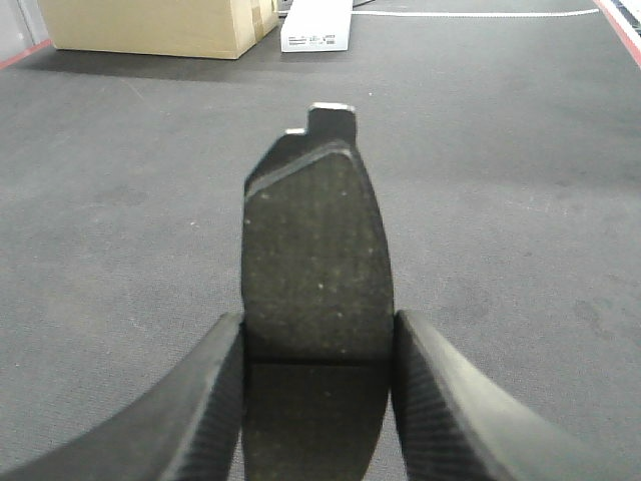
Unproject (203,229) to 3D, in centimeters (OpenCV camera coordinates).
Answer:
(-13.5, 0.6, 57.4)

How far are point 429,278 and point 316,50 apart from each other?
0.689 metres

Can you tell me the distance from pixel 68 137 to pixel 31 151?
58mm

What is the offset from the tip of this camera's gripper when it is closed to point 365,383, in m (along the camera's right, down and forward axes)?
(0.011, 0.009, 0.002)

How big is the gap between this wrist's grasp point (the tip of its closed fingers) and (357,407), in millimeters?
19

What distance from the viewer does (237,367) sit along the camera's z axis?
0.338ft

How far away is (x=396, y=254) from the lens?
520 mm

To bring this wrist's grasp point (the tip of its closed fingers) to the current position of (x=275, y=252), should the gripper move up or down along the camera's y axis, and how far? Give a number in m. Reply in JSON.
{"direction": "up", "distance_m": 0.023}

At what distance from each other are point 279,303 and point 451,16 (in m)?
1.212

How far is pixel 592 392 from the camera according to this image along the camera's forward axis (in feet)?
1.263

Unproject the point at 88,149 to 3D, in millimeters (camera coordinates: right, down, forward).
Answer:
(-346, -112, 746)

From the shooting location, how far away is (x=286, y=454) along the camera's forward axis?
0.127m

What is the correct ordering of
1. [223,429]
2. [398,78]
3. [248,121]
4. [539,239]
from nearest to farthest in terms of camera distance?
1. [223,429]
2. [539,239]
3. [248,121]
4. [398,78]

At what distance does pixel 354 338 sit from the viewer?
0.119 metres

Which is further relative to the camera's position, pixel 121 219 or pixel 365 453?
pixel 121 219

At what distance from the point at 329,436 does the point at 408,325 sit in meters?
0.041

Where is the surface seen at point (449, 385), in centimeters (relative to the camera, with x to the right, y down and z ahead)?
(2.2, 2.7, 8.4)

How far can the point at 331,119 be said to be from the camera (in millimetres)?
118

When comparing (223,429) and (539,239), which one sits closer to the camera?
(223,429)

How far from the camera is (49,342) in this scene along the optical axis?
454 mm

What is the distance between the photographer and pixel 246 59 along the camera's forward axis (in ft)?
3.358

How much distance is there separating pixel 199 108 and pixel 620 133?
0.647 m

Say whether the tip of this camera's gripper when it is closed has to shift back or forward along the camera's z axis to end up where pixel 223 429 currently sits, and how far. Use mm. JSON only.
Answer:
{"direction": "back", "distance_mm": 27}

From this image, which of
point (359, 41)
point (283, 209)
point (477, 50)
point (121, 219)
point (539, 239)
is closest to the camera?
point (283, 209)

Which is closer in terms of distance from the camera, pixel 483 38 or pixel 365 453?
pixel 365 453

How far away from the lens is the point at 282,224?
4.61 inches

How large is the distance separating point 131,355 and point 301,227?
0.376 metres
